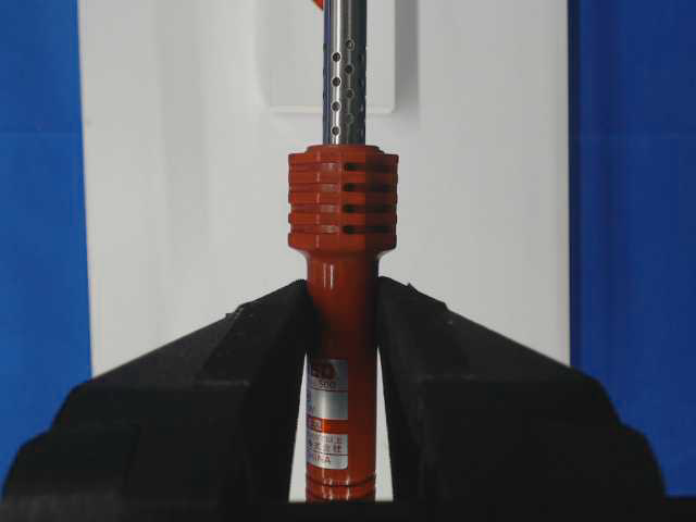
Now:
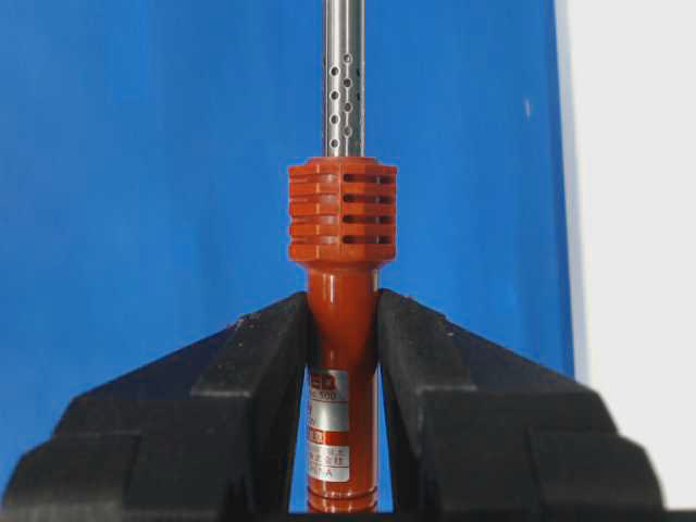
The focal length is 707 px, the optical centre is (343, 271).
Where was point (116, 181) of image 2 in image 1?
out of view
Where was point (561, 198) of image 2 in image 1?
out of view
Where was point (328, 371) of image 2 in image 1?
moved
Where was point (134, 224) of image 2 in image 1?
out of view
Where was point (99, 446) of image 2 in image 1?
on the gripper
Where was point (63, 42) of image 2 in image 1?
out of view
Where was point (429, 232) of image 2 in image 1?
out of view
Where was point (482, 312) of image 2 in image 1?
out of view
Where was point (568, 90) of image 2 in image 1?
out of view
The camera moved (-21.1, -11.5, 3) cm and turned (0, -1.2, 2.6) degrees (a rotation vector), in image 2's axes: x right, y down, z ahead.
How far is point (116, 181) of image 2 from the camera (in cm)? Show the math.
In image 1: out of view, so can't triangulate
Estimated depth ≈ 28.1 cm
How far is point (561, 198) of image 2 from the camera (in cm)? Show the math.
In image 1: out of view, so can't triangulate
Estimated depth ≈ 28.9 cm
